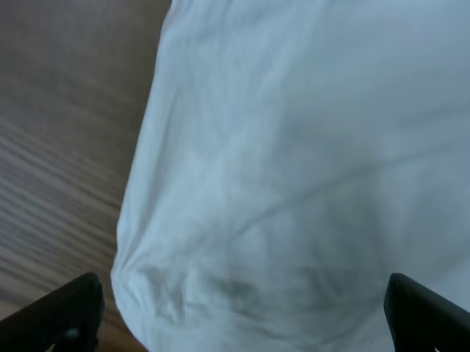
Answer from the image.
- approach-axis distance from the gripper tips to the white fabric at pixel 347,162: 13.6 cm.
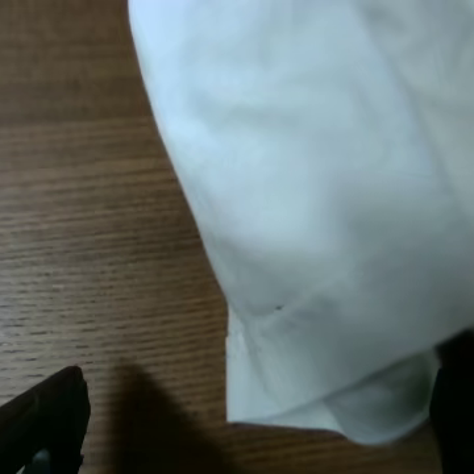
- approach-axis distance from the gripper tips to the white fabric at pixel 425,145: 6.8 cm.
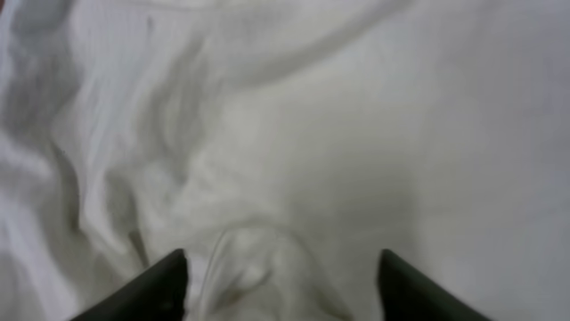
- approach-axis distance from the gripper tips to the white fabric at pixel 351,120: 8.1 cm.
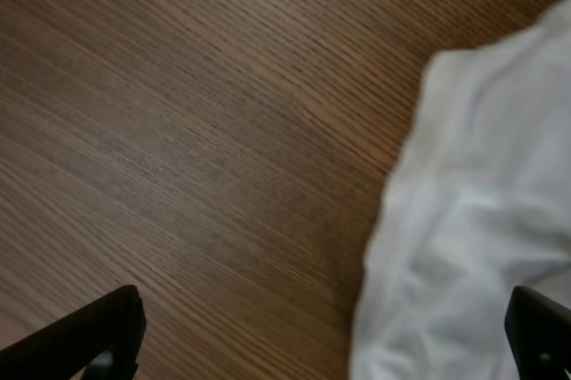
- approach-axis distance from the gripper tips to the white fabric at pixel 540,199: 6.9 cm.
